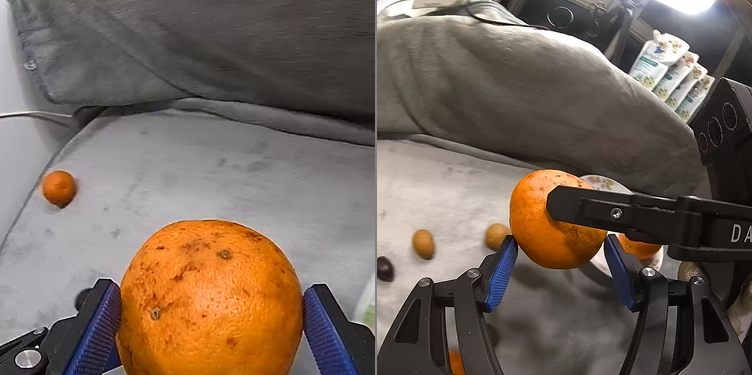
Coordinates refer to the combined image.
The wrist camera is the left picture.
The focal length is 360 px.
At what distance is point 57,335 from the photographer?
0.282ft

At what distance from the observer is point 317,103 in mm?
234

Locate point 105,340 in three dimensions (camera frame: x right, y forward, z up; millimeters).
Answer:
(-25, 98, -45)

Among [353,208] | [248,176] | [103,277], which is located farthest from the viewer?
[103,277]

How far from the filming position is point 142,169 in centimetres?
33.1

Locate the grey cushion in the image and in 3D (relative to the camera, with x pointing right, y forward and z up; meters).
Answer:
(206,179), at (0.015, 0.280, 0.007)

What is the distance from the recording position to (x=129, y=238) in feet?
0.961

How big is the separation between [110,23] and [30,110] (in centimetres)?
18.7

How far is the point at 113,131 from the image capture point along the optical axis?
1.296 feet

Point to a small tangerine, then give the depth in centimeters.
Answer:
(58, 187), 36.0 centimeters

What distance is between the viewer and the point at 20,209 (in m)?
0.429

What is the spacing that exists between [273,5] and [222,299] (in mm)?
149

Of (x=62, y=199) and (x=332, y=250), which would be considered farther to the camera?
(x=62, y=199)

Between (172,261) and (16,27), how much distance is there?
360 mm

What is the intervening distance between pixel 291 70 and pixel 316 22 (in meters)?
0.049

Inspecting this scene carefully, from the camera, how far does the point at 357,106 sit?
0.681ft

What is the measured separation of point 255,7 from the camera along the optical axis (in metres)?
0.177

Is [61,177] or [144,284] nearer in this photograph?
[144,284]

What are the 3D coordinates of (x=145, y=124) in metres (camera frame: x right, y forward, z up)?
(-0.044, 0.369, 0.066)
